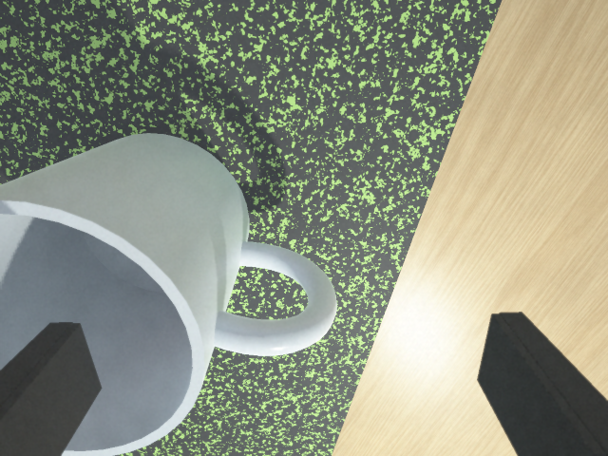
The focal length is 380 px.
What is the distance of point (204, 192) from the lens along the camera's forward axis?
12.8 centimetres

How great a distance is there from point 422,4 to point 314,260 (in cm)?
11.2

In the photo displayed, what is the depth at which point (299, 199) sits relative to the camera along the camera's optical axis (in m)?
0.17

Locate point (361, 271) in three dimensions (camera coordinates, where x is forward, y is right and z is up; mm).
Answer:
(181, 27, -21)

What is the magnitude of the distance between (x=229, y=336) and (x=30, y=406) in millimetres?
48

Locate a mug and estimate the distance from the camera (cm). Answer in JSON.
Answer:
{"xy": [118, 302], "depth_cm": 16.6}

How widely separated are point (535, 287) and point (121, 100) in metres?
0.20

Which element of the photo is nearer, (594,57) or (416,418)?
(594,57)

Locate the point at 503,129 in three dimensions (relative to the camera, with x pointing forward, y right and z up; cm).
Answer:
(15.7, 8.2, 4.1)

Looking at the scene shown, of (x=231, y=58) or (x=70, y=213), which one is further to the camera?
(x=231, y=58)

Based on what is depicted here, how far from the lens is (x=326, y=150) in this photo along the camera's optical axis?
0.521 ft

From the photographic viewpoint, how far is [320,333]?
0.11m

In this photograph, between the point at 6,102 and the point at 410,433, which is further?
the point at 410,433

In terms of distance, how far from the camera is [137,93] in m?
0.15

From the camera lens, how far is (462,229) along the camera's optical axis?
17.4cm

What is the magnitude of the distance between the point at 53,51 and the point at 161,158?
66mm

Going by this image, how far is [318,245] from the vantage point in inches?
6.93

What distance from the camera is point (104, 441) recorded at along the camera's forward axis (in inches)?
4.29
